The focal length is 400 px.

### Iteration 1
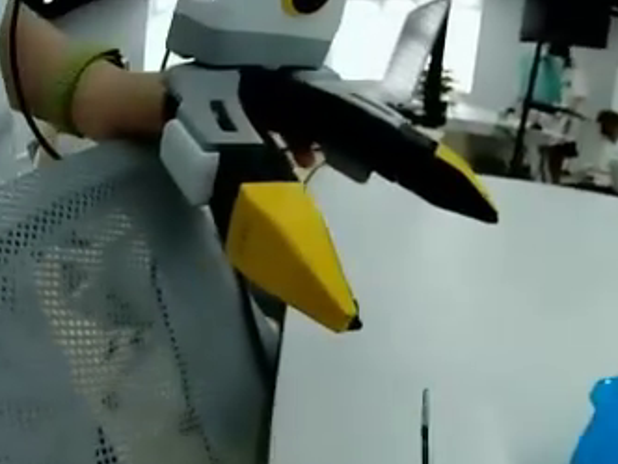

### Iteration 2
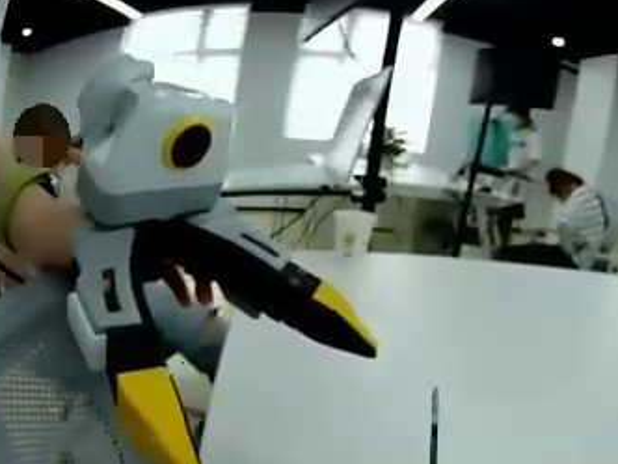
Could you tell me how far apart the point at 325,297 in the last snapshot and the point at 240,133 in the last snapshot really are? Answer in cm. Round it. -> 425
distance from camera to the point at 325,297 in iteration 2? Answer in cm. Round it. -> 21
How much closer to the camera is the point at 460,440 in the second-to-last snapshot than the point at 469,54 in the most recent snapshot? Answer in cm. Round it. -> 377
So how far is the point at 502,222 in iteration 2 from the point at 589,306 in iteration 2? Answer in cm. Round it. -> 172
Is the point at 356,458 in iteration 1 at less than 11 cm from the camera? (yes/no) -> No.
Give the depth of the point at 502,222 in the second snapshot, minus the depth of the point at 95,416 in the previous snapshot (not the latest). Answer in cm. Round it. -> 200
